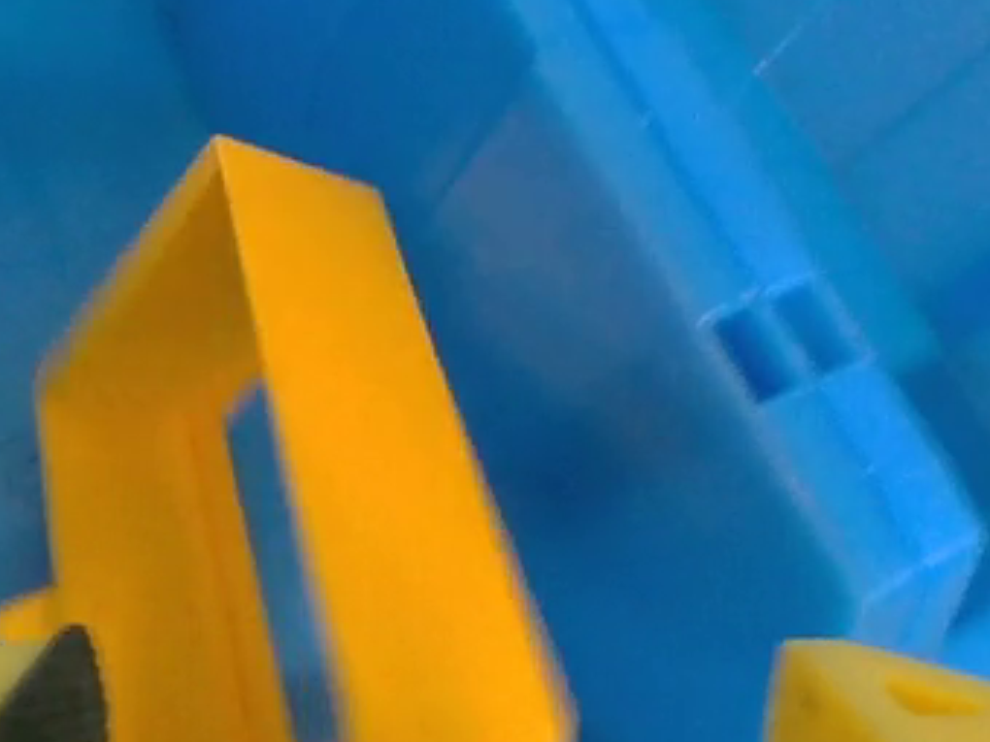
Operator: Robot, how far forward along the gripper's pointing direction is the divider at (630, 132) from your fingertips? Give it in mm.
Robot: 72 mm.
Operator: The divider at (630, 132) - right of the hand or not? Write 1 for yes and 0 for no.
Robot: 1
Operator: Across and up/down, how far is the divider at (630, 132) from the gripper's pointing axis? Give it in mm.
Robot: Right 26 mm and up 25 mm.
